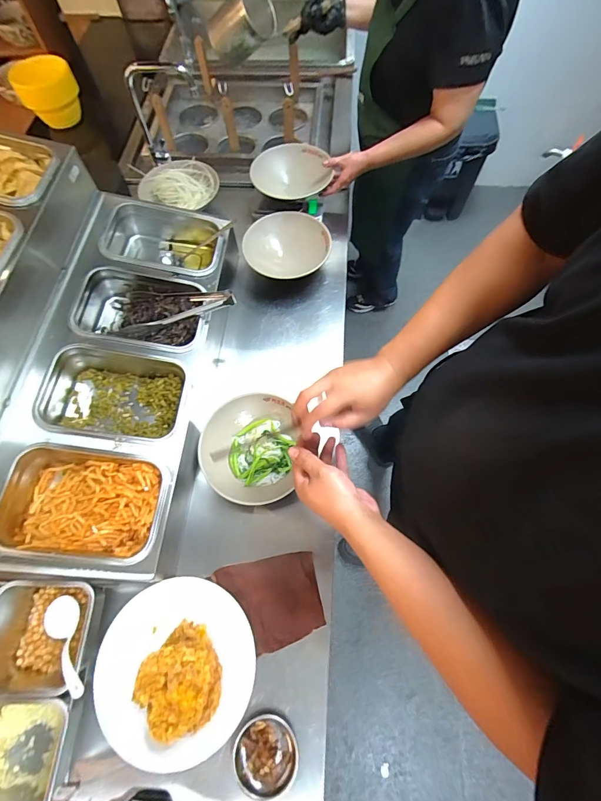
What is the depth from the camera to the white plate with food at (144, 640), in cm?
55.7
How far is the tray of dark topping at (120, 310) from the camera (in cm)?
73.7
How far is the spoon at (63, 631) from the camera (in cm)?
53.9
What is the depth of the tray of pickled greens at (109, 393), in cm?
68.2
